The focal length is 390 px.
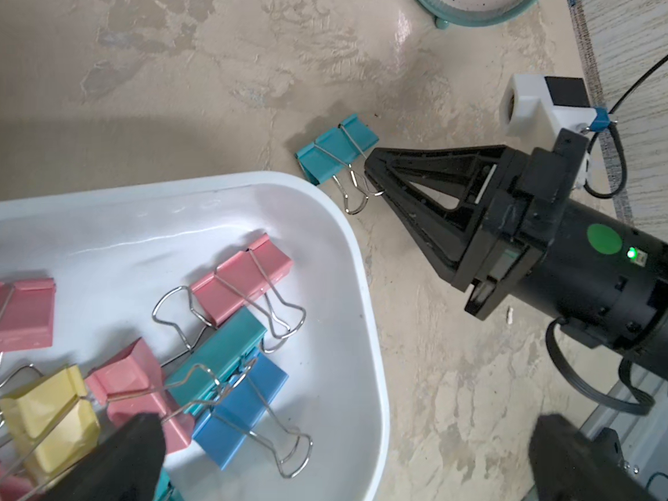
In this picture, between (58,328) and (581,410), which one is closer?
(58,328)

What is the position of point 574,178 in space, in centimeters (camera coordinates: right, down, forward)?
(11.3, -3.2, 17.6)

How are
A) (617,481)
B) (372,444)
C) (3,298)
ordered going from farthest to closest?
(372,444)
(3,298)
(617,481)

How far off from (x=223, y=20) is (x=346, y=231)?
145 millimetres

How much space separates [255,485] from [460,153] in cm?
20.0

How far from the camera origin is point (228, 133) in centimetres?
22.8

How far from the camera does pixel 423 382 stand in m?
0.303

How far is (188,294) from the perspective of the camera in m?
0.209

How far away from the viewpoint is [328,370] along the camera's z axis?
0.785ft

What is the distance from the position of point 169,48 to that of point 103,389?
0.540ft

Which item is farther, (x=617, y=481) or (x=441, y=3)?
(x=441, y=3)

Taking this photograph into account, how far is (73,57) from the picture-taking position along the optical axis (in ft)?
0.620

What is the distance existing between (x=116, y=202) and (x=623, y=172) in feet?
1.941

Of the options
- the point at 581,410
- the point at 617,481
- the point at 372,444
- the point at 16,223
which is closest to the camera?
the point at 617,481

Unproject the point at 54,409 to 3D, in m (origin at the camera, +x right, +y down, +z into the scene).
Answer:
(-0.114, 0.060, 0.173)

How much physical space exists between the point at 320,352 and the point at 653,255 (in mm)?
184

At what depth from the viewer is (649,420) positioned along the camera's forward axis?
468 millimetres

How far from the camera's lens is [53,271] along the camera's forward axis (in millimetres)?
185

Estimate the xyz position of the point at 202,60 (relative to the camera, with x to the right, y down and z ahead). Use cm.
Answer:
(-7.6, -10.3, 22.0)

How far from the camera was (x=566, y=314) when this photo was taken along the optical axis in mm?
192

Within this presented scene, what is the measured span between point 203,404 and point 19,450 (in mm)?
71

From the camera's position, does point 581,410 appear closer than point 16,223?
No

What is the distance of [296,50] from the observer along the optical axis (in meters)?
0.252
